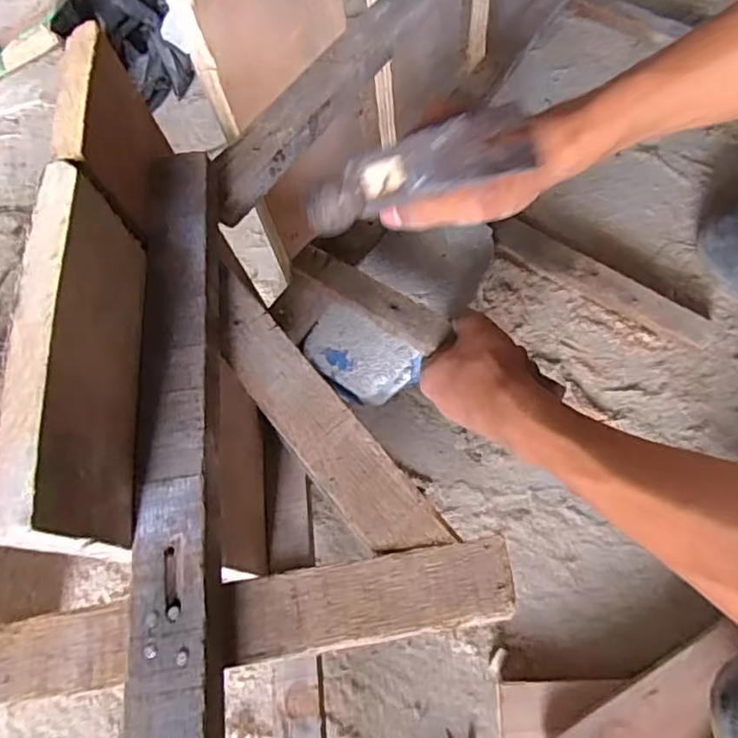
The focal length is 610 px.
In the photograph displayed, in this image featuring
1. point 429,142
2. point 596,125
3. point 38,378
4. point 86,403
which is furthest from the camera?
point 596,125

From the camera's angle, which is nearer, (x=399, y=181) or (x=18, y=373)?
(x=18, y=373)

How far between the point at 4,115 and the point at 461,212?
0.693 m

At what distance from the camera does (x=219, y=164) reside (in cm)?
34.4

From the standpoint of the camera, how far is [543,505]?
52.1cm

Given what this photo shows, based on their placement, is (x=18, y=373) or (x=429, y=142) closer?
(x=18, y=373)

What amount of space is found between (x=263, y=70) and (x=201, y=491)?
9.32 inches

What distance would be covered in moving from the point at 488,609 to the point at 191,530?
0.121 m

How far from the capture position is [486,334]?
421 mm

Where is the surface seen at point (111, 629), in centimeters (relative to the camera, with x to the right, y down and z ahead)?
(-10.2, 10.0, 26.7)

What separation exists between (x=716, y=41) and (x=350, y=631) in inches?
14.19

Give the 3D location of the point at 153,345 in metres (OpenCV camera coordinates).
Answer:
(-0.098, -0.014, 0.286)

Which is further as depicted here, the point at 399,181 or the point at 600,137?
the point at 600,137

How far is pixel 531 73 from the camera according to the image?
27.38 inches

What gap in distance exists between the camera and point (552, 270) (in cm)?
58.7

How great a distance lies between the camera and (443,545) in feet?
0.863

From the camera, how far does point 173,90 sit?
716 mm

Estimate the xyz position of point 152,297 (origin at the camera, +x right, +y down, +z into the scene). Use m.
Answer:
(-0.103, -0.037, 0.293)

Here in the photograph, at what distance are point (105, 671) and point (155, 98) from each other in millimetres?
654

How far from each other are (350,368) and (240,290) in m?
0.201

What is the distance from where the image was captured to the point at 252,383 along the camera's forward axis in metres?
0.298

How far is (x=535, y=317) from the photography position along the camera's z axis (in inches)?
22.80

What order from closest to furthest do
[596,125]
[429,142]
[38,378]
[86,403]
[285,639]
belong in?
1. [38,378]
2. [86,403]
3. [285,639]
4. [429,142]
5. [596,125]
